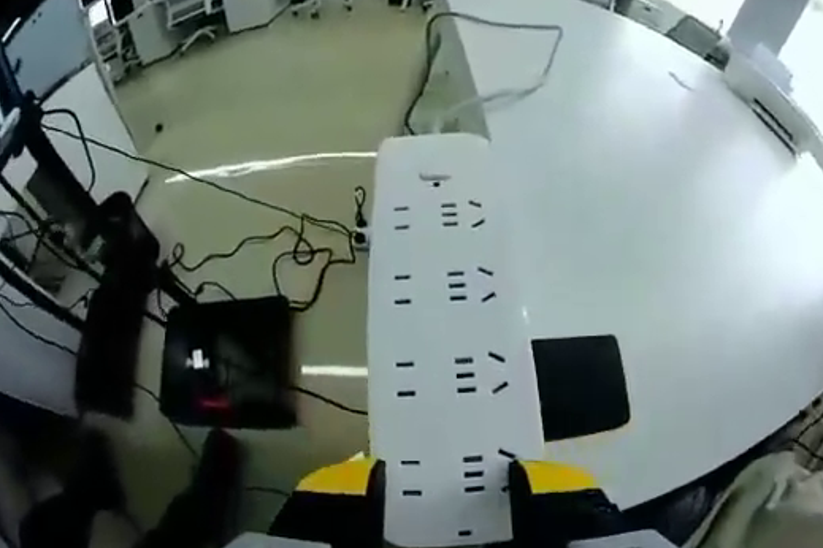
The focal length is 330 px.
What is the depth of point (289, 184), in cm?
110.2
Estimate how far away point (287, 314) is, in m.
0.866
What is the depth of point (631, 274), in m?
0.188
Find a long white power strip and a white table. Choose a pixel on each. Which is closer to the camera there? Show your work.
Long white power strip: pixel (444, 339), depth: about 14.4 cm
White table: pixel (673, 230), depth: about 21.3 cm
Compare the depths: 14.4 < 21.3
Answer: long white power strip
